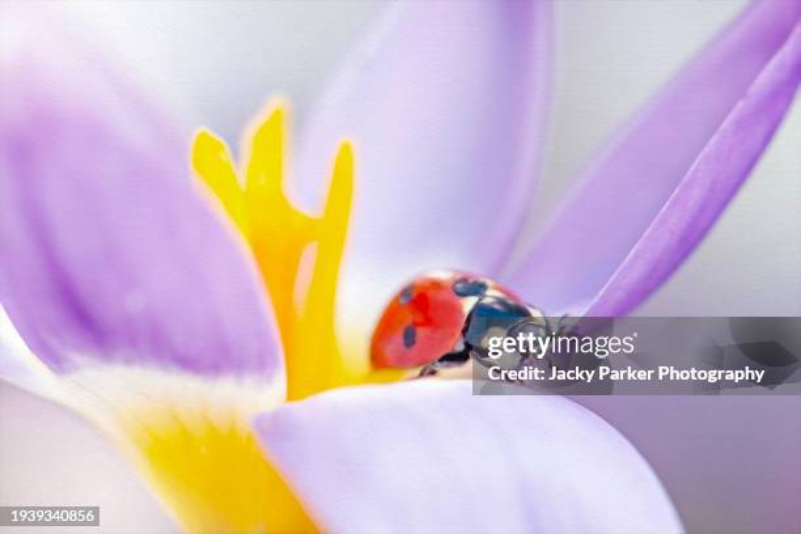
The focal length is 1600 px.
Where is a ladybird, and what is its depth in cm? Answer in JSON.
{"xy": [445, 321], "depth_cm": 6.4}
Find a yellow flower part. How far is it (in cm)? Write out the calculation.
Position in the image: (289, 248)
Edges: (253, 127), (337, 384)
Apparent size = sqrt((337 - 253)^2 + (384 - 127)^2) = 270 px
Real size ≈ 1.1 cm
Depth = focal length * real size / apparent size = 1600 * 1.1 / 270 = 6.5 cm
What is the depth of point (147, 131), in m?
0.062
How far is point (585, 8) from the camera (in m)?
0.066
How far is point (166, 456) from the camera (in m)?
0.061
